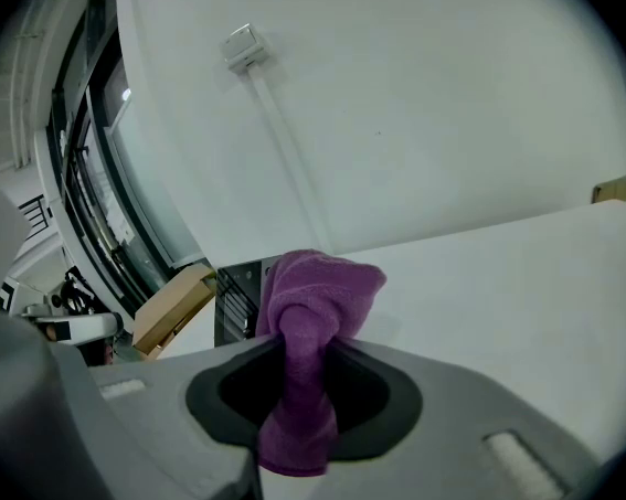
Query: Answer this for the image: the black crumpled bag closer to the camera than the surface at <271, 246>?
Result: not in view
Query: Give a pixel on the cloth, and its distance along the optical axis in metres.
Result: <316, 297>, 0.097 m
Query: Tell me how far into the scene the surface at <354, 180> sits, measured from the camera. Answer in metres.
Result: 0.327 m
